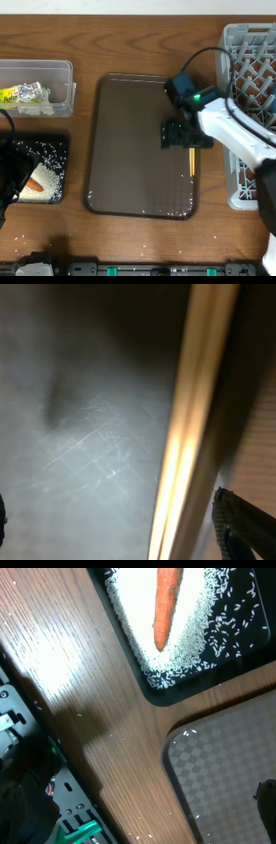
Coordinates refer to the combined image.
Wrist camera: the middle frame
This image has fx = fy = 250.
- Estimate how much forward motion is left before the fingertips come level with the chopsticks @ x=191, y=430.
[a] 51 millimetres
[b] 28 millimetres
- b
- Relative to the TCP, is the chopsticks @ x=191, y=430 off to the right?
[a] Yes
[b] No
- a
